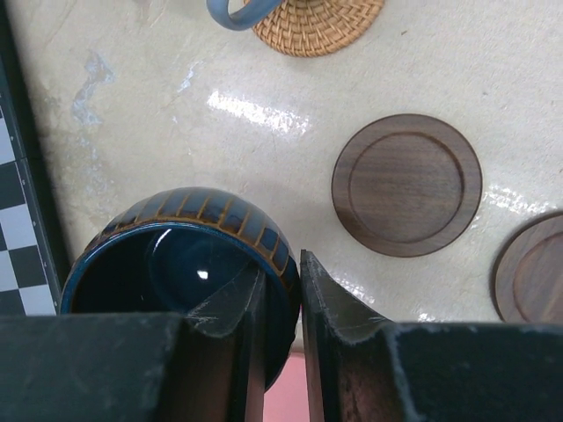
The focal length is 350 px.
Operator: Can you tell how far the point at (320, 294) is from the camera?
Robot: Roughly 0.095 m.
Operator: Compared with the point at (162, 46), is the point at (544, 46) closer to the camera? Yes or no?
Robot: Yes.
Operator: From where this photo was taken, how far away is the point at (149, 115)?
Robot: Roughly 0.268 m.
Operator: Estimate how far from the lens the point at (390, 171) is.
Robot: Roughly 0.217 m.
Operator: I'd like to know which is nearer the camera: the point at (259, 117) or the point at (463, 213).
Robot: The point at (463, 213).
